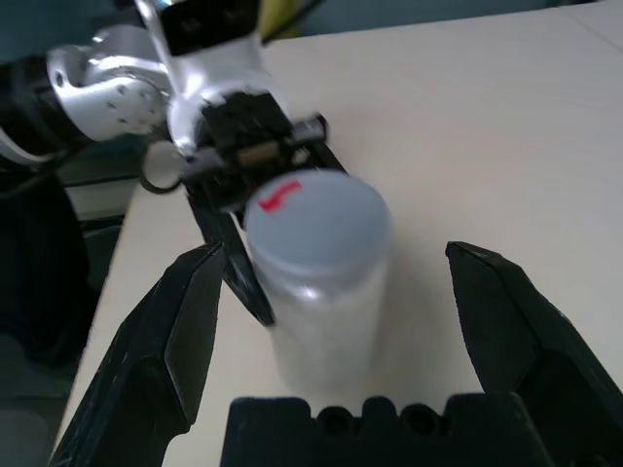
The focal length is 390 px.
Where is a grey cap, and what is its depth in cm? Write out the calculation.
Position in the image: (316, 224)
Endpoints: (245, 224), (389, 224)
Apparent span = 389 − 245 = 144 px
True span ≈ 4.9 cm
Depth = focal length × true span / apparent span = 390 × 4.9 / 144 = 13.3 cm
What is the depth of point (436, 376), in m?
0.234
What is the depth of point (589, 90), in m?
0.434
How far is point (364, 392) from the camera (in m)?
0.230
